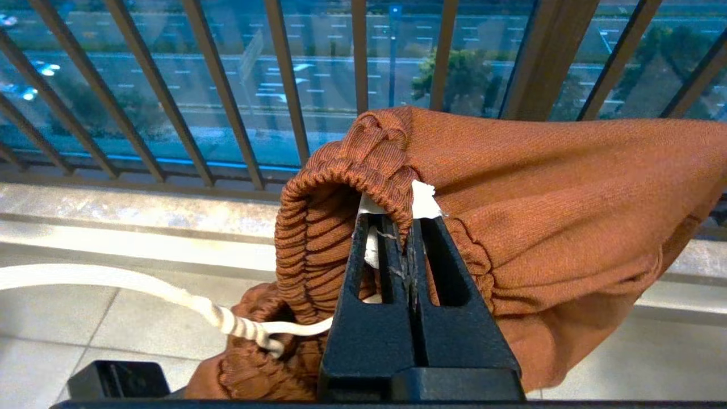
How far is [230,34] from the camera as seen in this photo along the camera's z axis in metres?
0.626

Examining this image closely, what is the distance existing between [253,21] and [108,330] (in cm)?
92.9

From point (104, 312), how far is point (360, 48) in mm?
1032

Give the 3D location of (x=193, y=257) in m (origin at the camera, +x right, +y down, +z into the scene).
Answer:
(-0.505, 0.153, 1.078)

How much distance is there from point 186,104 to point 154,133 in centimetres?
15.8

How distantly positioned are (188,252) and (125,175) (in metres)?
0.270

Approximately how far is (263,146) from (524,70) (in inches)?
21.69

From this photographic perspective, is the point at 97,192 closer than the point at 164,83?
No

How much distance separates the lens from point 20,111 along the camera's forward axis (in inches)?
34.32

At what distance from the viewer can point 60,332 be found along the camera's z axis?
1.008m

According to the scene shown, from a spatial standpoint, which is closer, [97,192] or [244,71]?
[244,71]

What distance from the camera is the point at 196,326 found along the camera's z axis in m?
0.998

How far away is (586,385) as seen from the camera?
914 mm

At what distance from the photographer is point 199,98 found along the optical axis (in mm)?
752

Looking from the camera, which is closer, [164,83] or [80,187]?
[164,83]

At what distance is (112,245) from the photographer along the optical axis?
1116 mm

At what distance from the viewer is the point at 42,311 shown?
3.429 ft

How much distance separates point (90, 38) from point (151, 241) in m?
0.594

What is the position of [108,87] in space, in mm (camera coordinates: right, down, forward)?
(-540, -250, 762)

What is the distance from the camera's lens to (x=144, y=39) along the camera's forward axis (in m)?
0.660

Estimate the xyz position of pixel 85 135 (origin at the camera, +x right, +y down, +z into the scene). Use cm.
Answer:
(-68.4, -17.3, 88.6)
